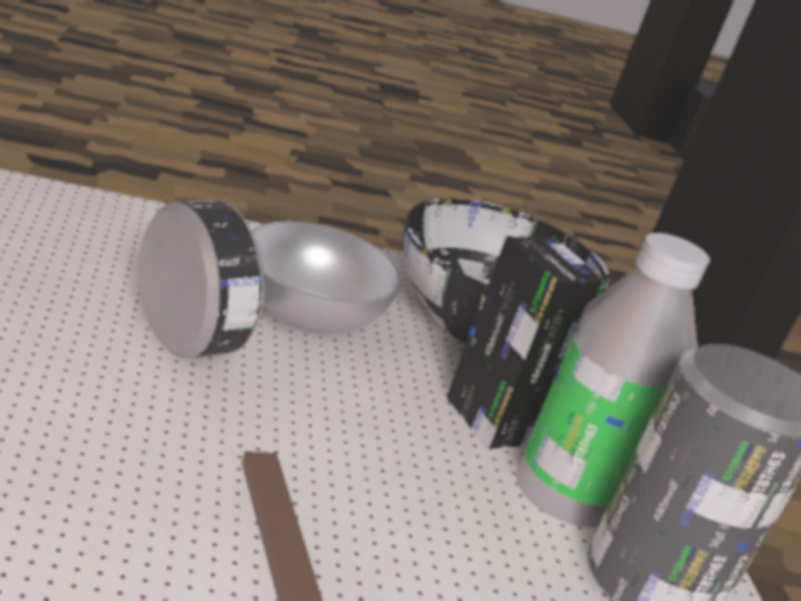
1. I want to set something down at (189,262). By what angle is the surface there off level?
90°
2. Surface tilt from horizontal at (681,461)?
90°
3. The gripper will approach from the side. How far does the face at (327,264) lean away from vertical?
36°
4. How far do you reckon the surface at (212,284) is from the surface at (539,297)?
17cm
